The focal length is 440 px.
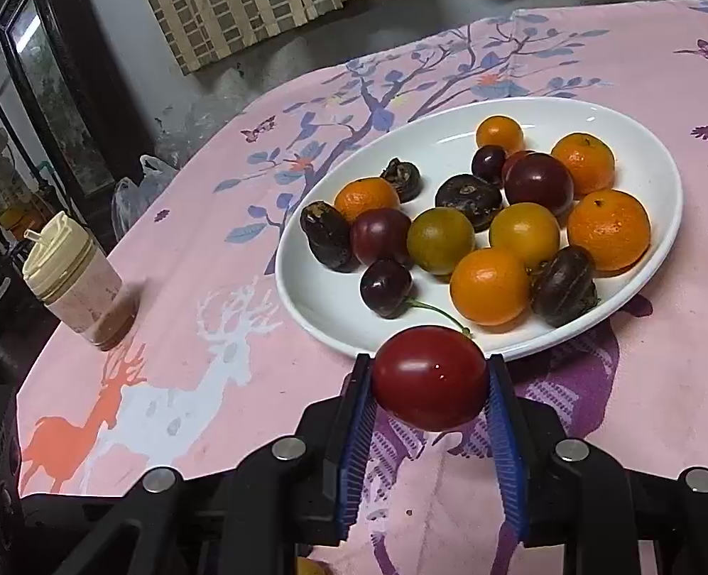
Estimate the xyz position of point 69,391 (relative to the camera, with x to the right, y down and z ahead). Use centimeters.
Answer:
(-29.3, 10.8, 36.8)

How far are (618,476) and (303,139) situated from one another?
511mm

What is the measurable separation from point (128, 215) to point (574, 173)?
1.299 metres

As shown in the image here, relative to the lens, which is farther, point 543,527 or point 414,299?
point 414,299

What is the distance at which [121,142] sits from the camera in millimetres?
1458

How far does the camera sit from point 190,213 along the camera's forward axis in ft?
1.664

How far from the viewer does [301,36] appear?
1.109m

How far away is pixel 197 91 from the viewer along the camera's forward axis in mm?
1371

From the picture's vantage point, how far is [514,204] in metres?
0.235

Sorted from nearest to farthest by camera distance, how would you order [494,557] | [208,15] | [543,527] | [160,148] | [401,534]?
[543,527]
[494,557]
[401,534]
[208,15]
[160,148]

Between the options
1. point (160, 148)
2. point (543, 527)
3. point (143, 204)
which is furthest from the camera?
point (160, 148)

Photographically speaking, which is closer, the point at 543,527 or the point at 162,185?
the point at 543,527

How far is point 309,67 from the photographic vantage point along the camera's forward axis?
1.177 metres

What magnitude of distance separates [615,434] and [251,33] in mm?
1301

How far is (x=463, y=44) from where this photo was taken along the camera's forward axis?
1.753 ft

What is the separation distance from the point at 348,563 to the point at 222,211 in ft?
1.283

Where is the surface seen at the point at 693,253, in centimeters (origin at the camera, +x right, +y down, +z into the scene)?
(17.6, -1.5, 17.8)

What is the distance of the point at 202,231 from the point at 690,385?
17.86 inches

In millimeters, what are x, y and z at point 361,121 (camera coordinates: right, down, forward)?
(4, -193, 485)

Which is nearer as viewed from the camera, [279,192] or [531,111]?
[531,111]

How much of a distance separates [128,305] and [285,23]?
871 millimetres

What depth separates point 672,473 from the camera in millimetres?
124

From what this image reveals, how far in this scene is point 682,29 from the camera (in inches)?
13.99
